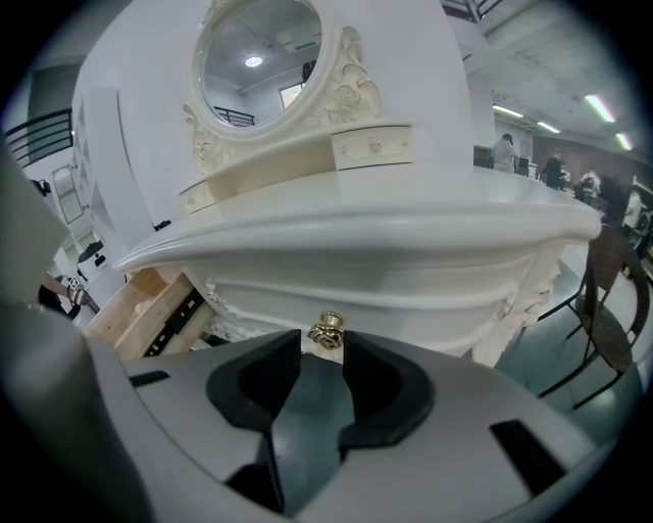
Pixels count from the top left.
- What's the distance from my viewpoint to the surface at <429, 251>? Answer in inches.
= 2.3
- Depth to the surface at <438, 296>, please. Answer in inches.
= 3.2
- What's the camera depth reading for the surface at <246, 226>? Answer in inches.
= 3.4
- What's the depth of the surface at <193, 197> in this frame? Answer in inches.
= 15.8
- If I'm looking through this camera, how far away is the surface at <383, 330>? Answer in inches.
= 4.3
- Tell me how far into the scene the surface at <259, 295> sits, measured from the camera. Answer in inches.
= 5.0
